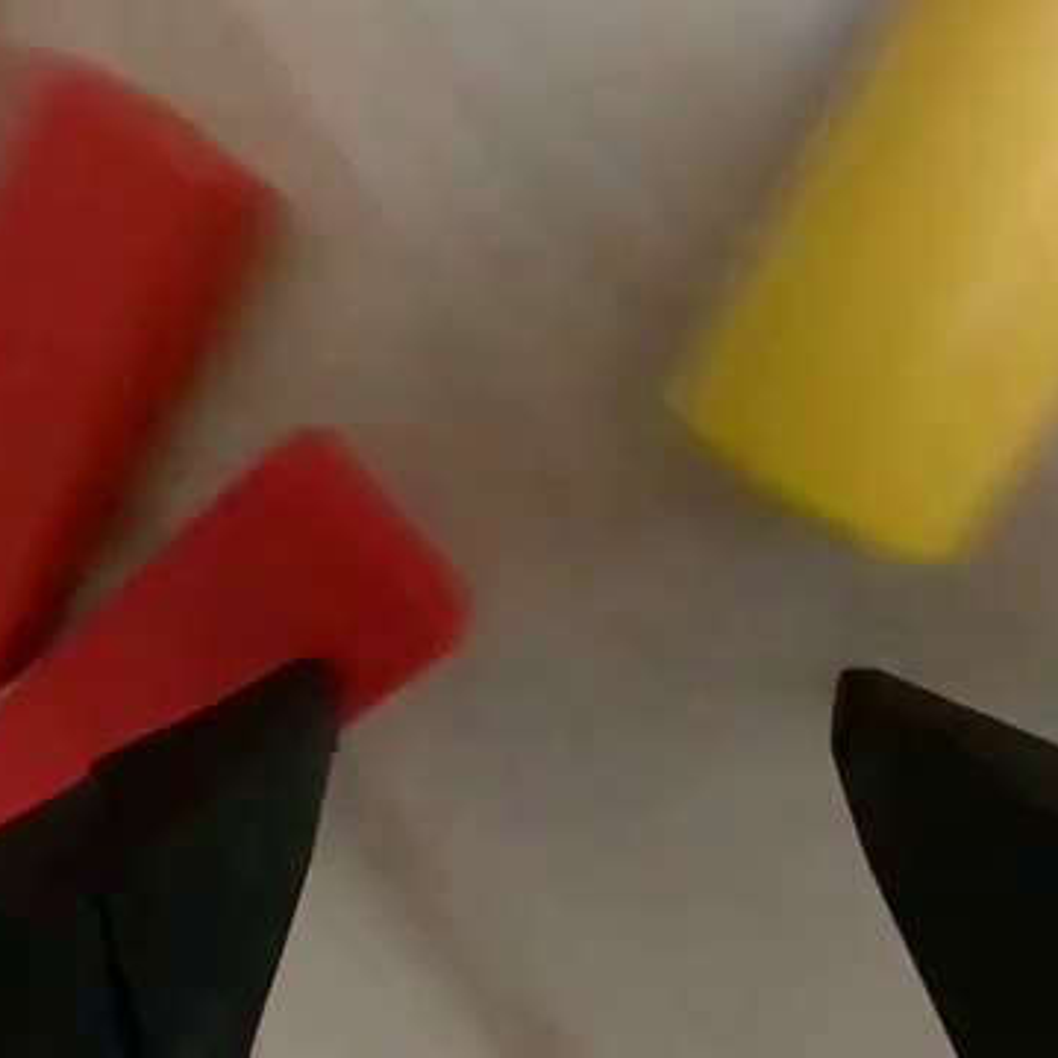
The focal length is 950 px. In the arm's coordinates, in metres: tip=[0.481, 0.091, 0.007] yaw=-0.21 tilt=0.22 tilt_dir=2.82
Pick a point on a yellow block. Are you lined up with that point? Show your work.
Yellow block: at (1000, 239)
Where the gripper would land: (605, 660)
Gap right in the image ~ 0.031 m
Gap up in the image ~ 0.052 m
Image right, in the arm's axes = (cos(yaw), sin(yaw)) = (cos(-0.21), sin(-0.21)) = (0.978, -0.208)
Image up, in the arm's axes = (-sin(yaw), cos(yaw)) = (0.208, 0.978)
Move = gap right * image right + gap up * image up = 0.031 * (0.978, -0.208) + 0.052 * (0.208, 0.978) = (0.041, 0.044) m
Target = tip + move = (0.481, 0.091) + (0.041, 0.044) = (0.522, 0.135) m
Length of the move = sqrt(0.041**2 + 0.044**2) = 0.060 m
Lined up (within 0.02 m)? 0.060 >= 0.02, so no
